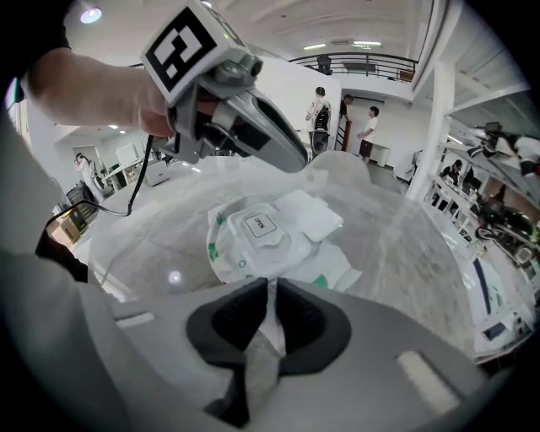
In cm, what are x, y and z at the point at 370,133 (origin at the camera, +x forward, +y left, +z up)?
(240.7, -256.2, 207.8)

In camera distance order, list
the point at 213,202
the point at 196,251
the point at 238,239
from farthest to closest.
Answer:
the point at 213,202 > the point at 196,251 > the point at 238,239

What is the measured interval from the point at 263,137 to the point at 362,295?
198mm

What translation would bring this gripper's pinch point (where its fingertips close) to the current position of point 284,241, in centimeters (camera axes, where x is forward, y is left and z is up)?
(2.3, -2.2, 2.5)

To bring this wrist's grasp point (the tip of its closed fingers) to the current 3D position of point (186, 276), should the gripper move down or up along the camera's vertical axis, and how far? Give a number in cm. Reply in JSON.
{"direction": "down", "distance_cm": 3.1}

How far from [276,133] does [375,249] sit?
215 millimetres

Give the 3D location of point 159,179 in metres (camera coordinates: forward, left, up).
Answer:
(0.401, 0.438, 0.142)

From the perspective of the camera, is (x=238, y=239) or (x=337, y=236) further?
(x=337, y=236)

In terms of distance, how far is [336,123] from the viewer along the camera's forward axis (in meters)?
2.41

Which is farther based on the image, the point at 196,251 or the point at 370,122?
the point at 370,122

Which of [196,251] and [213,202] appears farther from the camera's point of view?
[213,202]

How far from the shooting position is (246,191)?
33.1 centimetres

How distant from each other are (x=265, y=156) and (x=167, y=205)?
1.042ft

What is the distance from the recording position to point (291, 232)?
0.445 ft

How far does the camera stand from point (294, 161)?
4.72 inches

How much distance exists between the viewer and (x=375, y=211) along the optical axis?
246mm

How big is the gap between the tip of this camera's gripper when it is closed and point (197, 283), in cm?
9.9

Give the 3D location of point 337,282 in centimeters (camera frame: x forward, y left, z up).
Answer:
(10.8, -6.6, -6.6)

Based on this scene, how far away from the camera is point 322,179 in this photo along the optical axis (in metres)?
0.39

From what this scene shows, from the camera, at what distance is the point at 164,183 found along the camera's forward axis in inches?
16.01

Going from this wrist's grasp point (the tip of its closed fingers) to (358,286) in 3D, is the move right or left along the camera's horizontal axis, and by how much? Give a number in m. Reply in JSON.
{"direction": "right", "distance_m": 0.114}

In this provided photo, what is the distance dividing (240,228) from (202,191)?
272mm

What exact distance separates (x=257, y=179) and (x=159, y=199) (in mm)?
314

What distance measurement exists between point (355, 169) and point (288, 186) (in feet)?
1.40

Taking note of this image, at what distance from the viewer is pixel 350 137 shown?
4.03m

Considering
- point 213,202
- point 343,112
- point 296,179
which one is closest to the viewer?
point 213,202

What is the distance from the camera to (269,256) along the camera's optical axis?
0.398 feet
